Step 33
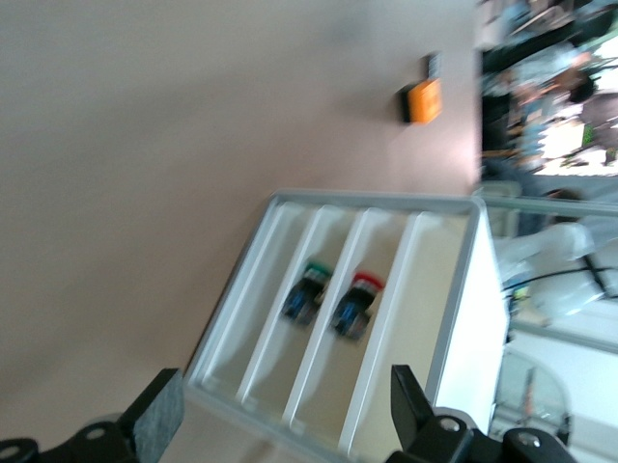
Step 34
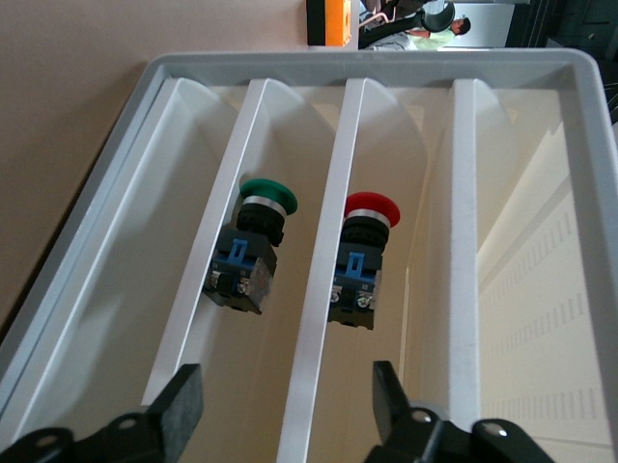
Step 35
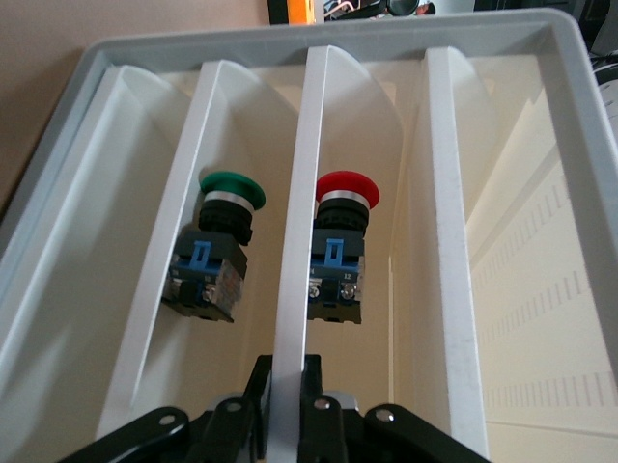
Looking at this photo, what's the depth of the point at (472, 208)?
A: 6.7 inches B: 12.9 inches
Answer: B: 12.9 inches
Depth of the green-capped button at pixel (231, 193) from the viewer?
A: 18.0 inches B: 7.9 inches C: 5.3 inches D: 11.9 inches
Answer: B: 7.9 inches
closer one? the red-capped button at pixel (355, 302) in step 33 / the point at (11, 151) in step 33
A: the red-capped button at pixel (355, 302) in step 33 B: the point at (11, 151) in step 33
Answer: B: the point at (11, 151) in step 33
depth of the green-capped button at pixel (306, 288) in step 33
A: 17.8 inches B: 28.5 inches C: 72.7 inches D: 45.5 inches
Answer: A: 17.8 inches
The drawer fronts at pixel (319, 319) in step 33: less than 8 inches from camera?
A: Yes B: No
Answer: B: No
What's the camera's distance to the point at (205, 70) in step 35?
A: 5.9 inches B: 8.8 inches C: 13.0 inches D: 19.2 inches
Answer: B: 8.8 inches
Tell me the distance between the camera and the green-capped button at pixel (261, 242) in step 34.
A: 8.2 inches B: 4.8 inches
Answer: A: 8.2 inches
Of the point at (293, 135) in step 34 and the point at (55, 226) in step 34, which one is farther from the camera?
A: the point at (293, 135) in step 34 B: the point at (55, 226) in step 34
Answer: A: the point at (293, 135) in step 34
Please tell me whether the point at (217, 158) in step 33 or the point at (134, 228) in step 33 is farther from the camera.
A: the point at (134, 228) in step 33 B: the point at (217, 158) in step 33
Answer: B: the point at (217, 158) in step 33
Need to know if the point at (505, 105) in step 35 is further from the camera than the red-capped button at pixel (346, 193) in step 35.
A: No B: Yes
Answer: B: Yes
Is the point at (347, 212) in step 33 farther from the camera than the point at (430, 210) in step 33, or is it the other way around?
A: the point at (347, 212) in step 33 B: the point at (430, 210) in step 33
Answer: A: the point at (347, 212) in step 33
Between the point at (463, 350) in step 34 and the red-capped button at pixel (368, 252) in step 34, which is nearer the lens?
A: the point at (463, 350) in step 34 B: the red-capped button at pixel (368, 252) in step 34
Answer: A: the point at (463, 350) in step 34
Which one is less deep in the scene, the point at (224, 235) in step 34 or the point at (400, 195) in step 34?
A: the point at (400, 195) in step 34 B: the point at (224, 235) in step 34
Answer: B: the point at (224, 235) in step 34
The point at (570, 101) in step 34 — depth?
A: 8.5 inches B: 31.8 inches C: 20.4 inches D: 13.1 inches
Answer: A: 8.5 inches
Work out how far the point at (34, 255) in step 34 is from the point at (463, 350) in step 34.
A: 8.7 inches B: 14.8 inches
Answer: A: 8.7 inches
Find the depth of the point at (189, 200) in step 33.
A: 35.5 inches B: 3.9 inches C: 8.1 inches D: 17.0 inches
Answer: D: 17.0 inches
